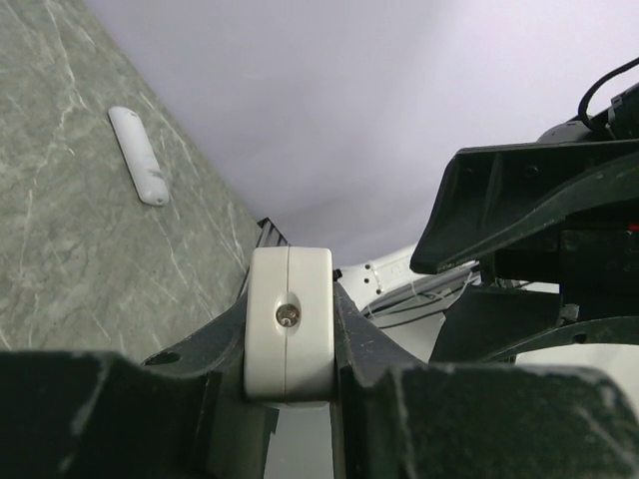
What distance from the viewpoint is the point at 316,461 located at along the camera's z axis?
1.847ft

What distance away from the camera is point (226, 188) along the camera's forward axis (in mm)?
714

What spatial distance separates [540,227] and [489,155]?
0.05 meters

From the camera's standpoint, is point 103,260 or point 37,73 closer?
point 103,260

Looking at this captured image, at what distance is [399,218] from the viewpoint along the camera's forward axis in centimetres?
78.7

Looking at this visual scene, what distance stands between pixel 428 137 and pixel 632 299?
1.803 ft

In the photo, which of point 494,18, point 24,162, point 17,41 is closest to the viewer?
point 24,162

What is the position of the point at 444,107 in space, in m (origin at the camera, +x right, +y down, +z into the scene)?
(0.220, -0.235, 0.677)

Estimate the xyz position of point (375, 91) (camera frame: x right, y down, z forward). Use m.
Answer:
(0.099, -0.258, 0.667)

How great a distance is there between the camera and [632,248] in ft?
0.63

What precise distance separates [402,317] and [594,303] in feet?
2.14

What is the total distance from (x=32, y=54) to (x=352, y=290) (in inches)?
18.41

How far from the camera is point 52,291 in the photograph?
1.102ft

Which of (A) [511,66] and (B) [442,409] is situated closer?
(B) [442,409]

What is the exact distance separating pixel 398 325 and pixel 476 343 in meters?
0.66

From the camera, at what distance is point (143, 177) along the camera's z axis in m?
0.49

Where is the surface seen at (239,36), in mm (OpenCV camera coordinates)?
(-129, -335, 632)

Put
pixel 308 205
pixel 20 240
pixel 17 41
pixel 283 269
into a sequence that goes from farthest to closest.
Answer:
pixel 308 205, pixel 17 41, pixel 20 240, pixel 283 269

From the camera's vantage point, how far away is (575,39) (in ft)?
2.03

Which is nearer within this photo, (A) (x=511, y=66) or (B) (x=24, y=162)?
(B) (x=24, y=162)

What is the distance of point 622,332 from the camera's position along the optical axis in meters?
0.20

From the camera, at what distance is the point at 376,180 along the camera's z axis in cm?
74.8

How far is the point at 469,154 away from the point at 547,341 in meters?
0.10
